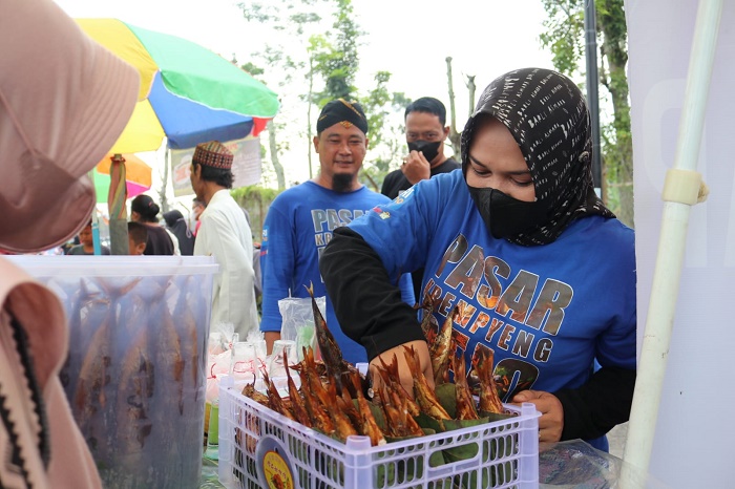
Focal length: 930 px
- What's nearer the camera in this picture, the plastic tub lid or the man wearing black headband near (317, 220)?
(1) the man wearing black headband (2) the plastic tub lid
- 2
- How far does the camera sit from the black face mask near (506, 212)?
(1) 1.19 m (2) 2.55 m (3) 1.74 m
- 3
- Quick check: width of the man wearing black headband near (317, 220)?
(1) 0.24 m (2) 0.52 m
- 2
